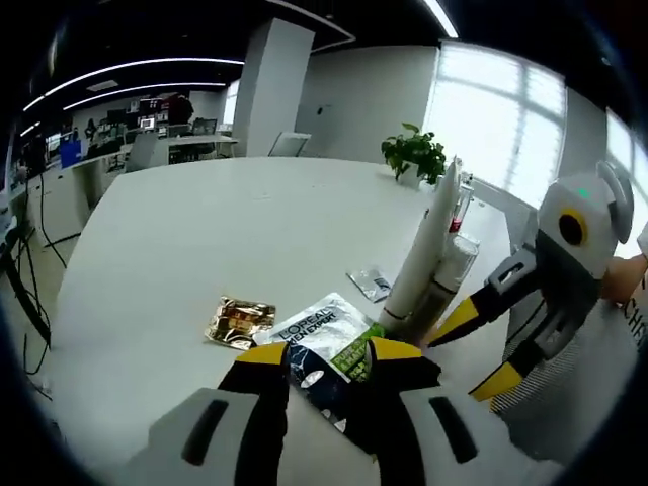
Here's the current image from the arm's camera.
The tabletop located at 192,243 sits 28.9 centimetres from the camera.
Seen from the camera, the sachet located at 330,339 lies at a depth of 19.6 centimetres.
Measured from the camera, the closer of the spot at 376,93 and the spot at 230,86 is the spot at 376,93.
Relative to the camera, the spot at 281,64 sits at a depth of 204.1 centimetres.
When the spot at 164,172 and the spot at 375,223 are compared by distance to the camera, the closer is the spot at 375,223.
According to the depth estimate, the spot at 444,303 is 17.1 centimetres from the camera.
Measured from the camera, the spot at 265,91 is 215.8 centimetres away.
